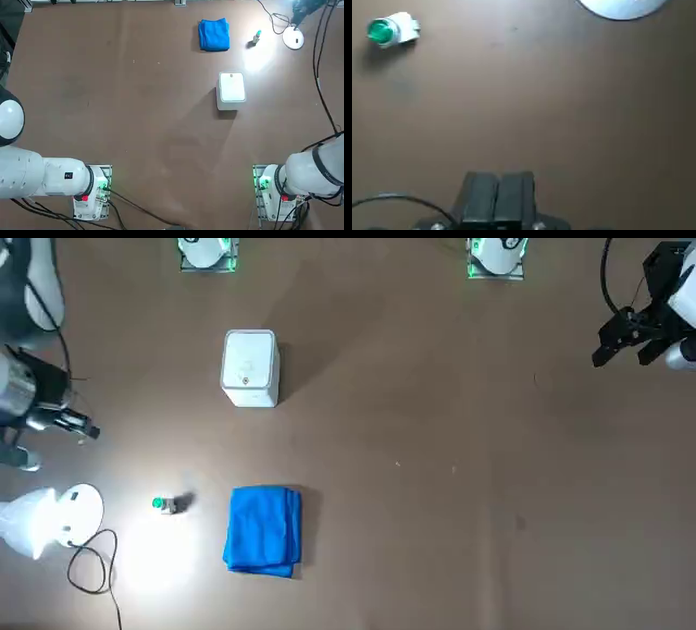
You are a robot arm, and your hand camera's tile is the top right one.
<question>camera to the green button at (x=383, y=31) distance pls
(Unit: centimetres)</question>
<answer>Around 32.8 centimetres.</answer>
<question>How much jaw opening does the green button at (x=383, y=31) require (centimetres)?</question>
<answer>Somewhere near 3.0 centimetres.</answer>
